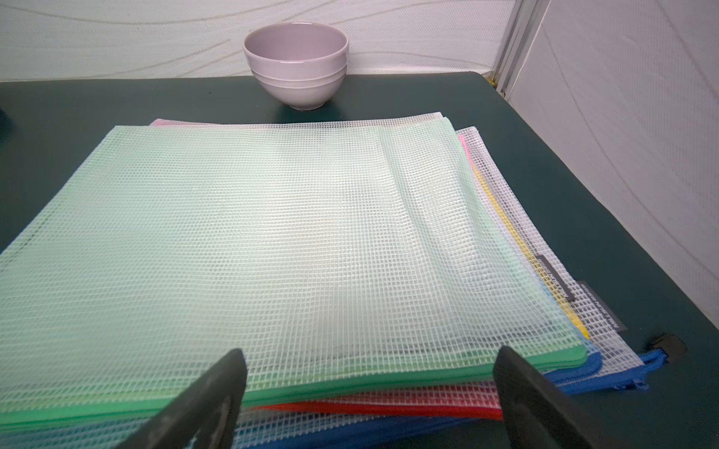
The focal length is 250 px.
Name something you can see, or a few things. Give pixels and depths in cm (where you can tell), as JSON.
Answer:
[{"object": "top document bag", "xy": [273, 241], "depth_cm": 19.7}, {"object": "lilac bowl", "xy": [296, 62]}]

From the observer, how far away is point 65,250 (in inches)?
7.22

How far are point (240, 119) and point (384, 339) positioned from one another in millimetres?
296

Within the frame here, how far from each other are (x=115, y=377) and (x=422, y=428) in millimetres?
169

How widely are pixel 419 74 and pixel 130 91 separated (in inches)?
17.08

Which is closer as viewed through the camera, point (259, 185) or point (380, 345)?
point (380, 345)

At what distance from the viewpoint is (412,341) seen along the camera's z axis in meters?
0.154

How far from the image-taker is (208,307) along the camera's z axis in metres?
0.162

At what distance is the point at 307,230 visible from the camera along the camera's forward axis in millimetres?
204

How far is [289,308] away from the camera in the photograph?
0.164m

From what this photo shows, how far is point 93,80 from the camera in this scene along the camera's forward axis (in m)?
0.368

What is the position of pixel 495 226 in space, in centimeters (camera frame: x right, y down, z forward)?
(11.4, 0.3, 21.3)

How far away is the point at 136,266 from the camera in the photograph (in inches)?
7.02

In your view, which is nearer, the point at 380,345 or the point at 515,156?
the point at 380,345

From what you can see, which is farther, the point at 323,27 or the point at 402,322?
the point at 323,27

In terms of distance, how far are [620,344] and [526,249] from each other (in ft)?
0.247

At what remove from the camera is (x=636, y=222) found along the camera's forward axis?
26.2 cm

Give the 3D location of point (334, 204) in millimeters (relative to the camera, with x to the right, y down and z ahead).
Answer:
(-22, -15, 223)
